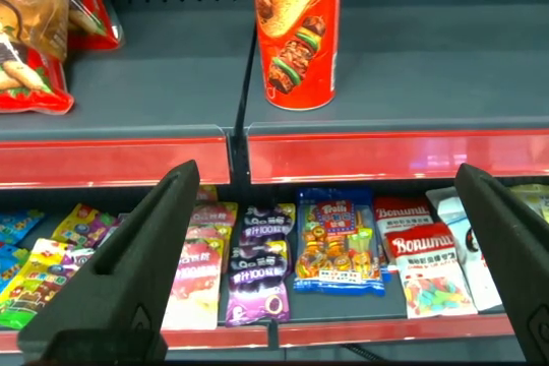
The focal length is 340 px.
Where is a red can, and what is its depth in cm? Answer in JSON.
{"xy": [297, 21], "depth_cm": 24.1}
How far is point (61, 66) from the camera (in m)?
0.333
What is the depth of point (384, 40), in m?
0.404
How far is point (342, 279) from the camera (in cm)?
59.3
